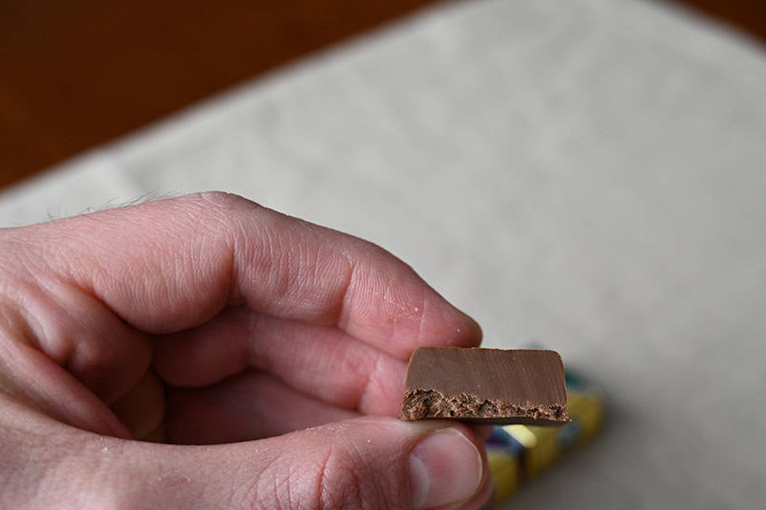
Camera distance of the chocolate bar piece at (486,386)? 0.213 metres
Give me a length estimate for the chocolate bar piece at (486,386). 0.026 metres
